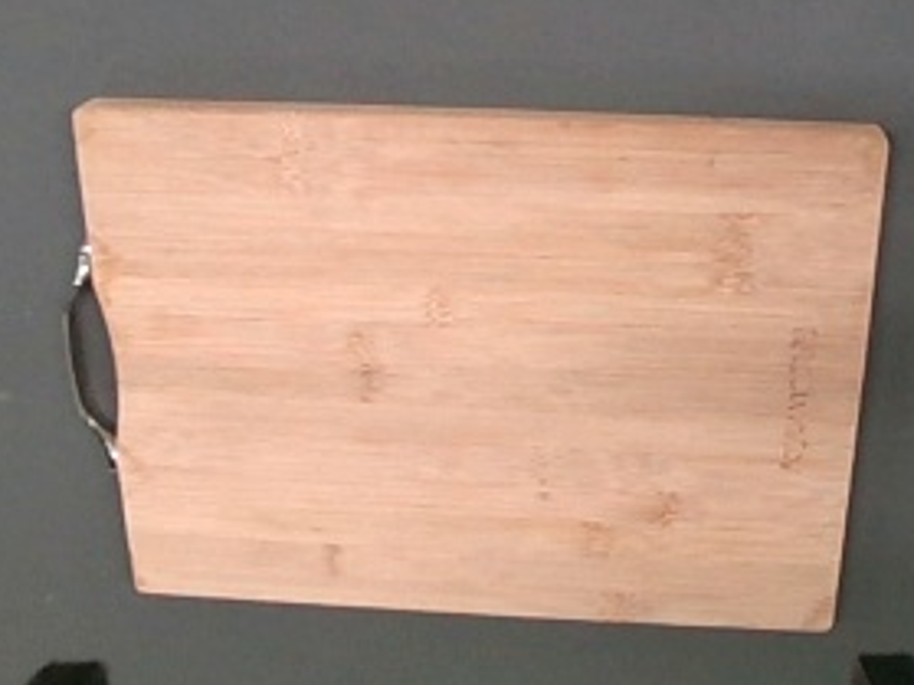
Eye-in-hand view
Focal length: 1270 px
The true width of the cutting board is thirteen inches.
